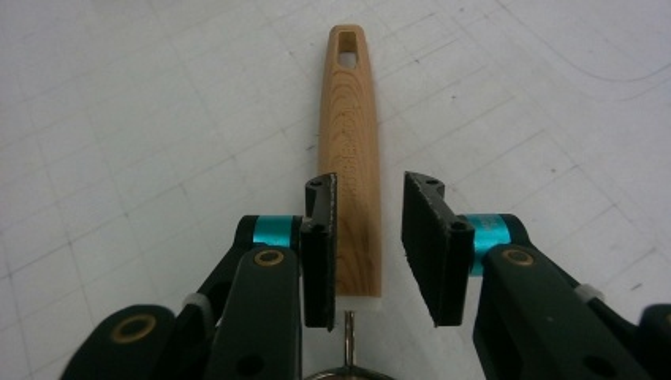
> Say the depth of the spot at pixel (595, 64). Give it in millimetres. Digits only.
155
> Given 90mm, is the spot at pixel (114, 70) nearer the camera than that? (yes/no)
No
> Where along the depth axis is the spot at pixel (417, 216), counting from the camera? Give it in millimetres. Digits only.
90
